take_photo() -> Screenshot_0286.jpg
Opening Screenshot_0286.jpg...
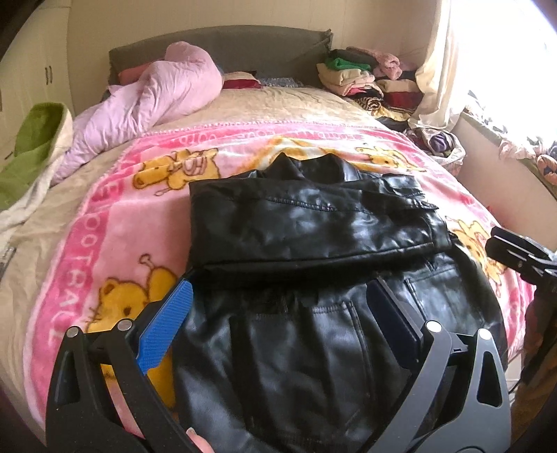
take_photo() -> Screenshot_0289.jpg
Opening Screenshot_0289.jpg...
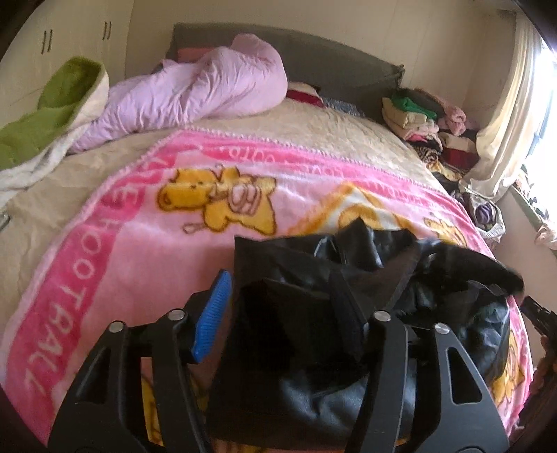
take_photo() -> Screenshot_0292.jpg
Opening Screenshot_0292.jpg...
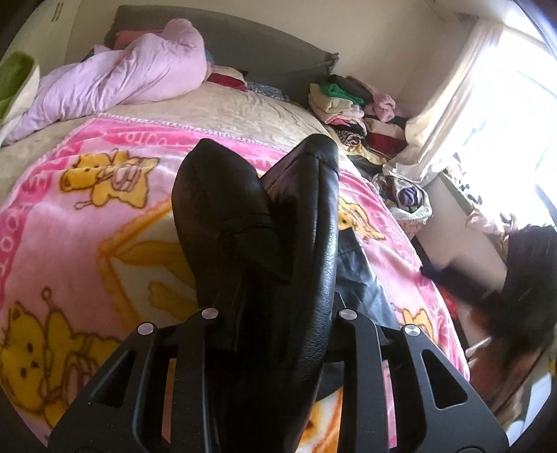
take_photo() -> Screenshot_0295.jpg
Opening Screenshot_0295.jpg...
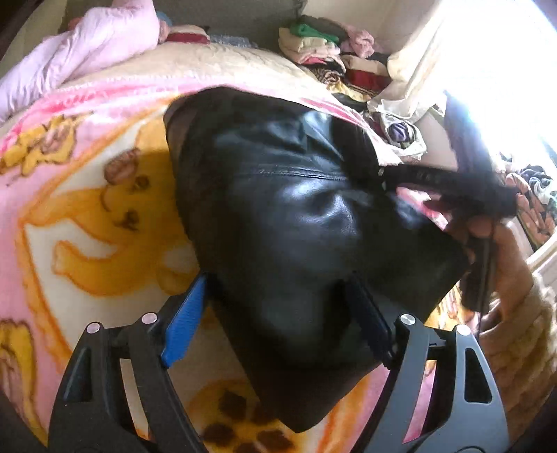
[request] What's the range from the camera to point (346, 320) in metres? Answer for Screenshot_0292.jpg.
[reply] 0.075
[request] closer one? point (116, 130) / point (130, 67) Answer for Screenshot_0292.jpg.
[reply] point (116, 130)
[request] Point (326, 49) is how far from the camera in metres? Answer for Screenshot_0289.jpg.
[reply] 1.384
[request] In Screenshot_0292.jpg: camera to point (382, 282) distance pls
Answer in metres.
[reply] 0.417
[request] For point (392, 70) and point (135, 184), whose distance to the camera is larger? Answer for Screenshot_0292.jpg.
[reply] point (392, 70)
